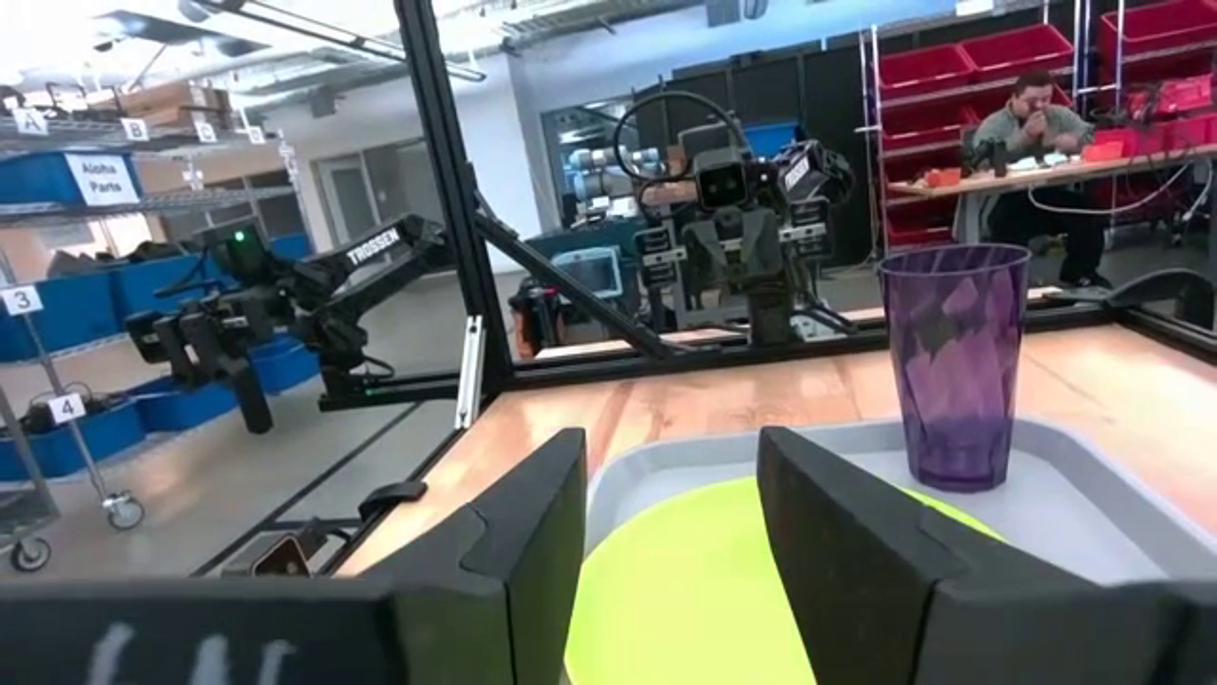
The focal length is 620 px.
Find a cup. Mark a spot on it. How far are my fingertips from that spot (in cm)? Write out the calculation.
Where the fingertips would meet: pixel (671, 450), depth ≈ 10.9 cm
Cup: pixel (953, 286), depth ≈ 38.7 cm
Ahead = object depth - fingertip depth = 38.7 - 10.9 = 27.8 cm
Right of the fingertips ≈ 20.6 cm
Down from the fingertips ≈ -5.6 cm
Distance = √(ahead² + right² + down²) = √(27.8² + 20.6² + (-5.6)²) = 35.1 cm
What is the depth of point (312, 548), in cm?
44.0
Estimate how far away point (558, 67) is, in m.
5.07
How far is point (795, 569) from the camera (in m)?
0.09
